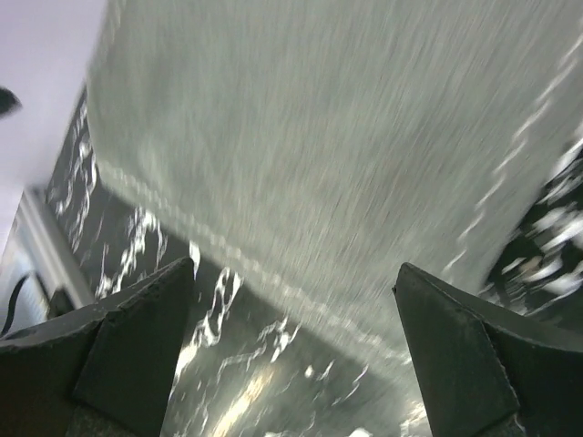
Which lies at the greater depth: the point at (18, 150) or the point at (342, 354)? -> the point at (18, 150)
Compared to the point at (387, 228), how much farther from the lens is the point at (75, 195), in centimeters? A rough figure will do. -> 26 centimetres
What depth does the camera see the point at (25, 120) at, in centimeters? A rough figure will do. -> 52 centimetres
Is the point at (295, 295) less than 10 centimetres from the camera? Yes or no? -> no
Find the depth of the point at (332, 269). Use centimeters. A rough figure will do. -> 26 centimetres
